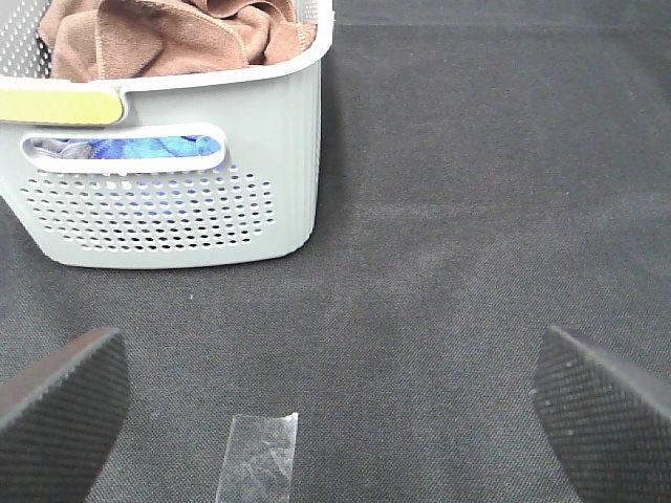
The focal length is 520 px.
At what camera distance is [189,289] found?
16.80 inches

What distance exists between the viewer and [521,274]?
0.442 m

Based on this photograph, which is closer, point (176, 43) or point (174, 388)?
point (174, 388)

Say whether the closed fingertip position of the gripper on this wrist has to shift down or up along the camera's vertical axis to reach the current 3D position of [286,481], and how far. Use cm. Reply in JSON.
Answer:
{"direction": "down", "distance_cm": 13.1}

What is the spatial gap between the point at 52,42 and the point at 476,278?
1.403ft

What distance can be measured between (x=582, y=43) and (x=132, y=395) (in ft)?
2.182

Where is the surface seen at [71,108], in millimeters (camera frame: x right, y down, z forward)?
(-144, -66, 287)

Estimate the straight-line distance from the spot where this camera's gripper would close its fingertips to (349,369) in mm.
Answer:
273

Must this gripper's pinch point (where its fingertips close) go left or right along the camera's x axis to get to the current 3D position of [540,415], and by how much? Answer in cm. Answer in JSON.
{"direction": "right", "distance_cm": 4.8}

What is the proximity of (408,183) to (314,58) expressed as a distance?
22.9 cm

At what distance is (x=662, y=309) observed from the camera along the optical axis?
1.380ft

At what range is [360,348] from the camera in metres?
0.395

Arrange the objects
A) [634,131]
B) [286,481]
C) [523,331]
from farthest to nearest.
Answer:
[634,131], [523,331], [286,481]

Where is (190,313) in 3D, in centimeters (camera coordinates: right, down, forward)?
(-11.4, 6.8, 41.2)

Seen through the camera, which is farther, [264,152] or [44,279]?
[44,279]

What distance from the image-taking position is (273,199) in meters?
0.382

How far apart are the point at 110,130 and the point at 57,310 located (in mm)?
184

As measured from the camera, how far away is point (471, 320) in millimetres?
412

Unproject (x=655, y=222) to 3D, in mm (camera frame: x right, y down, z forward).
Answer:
(296, -5, 480)

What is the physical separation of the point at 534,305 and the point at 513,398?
8.5 cm

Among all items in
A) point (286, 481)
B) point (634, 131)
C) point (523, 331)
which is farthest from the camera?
point (634, 131)

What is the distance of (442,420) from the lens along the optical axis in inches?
14.20

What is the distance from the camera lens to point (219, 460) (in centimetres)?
34.2

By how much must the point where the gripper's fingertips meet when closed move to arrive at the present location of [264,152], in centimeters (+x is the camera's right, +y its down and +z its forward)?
(-4.5, -8.2, 22.1)

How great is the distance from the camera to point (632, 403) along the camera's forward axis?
0.289 ft

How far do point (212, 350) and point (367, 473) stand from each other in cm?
14.2

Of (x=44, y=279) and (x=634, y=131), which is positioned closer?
(x=44, y=279)
